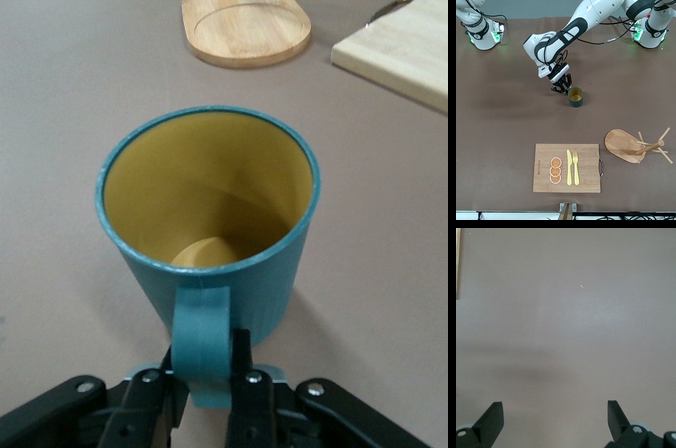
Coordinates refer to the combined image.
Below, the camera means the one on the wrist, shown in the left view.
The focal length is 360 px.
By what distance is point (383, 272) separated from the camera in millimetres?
215

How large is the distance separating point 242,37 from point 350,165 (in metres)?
0.209

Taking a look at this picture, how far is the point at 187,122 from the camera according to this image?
154mm

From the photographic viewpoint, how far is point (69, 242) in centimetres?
25.1

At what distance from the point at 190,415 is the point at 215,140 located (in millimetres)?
134

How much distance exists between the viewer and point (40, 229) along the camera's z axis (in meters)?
0.261

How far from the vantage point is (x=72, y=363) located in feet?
0.655

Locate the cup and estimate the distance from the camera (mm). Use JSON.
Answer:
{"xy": [208, 215], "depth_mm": 196}

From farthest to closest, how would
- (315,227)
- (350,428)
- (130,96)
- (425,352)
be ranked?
(130,96), (315,227), (425,352), (350,428)

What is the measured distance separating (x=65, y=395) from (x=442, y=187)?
25.8cm

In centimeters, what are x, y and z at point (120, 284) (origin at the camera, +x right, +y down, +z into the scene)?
(-6.4, 3.8, 22.8)

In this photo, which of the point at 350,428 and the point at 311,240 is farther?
the point at 311,240

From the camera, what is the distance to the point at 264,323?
0.522ft

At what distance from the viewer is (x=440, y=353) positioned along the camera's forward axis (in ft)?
0.600

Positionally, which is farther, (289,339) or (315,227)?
(315,227)

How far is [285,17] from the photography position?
40.6 centimetres

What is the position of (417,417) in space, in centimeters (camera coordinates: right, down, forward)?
(9.2, 9.2, 16.7)

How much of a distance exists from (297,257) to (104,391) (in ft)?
0.260
